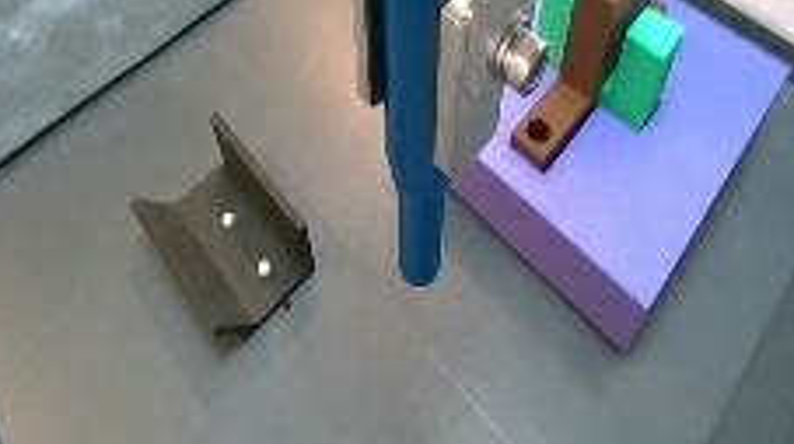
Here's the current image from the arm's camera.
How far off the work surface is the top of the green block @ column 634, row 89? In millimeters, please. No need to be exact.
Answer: 109 millimetres
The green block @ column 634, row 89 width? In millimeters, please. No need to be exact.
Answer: 35 millimetres
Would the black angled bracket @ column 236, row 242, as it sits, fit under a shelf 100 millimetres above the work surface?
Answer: yes
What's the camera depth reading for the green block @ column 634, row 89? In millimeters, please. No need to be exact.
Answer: 404 millimetres
